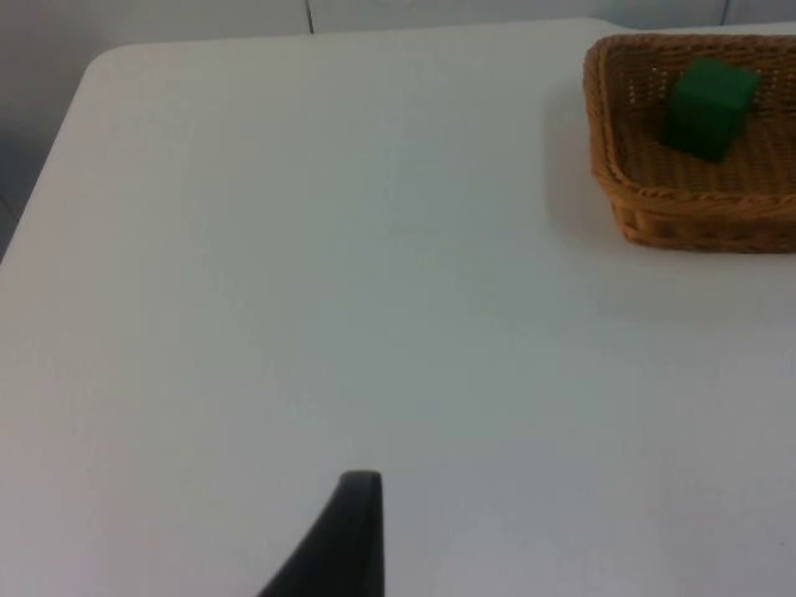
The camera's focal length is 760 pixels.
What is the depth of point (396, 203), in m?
0.58
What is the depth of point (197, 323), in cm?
51.9
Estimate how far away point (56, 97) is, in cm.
79.7
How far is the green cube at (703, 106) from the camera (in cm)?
52.0
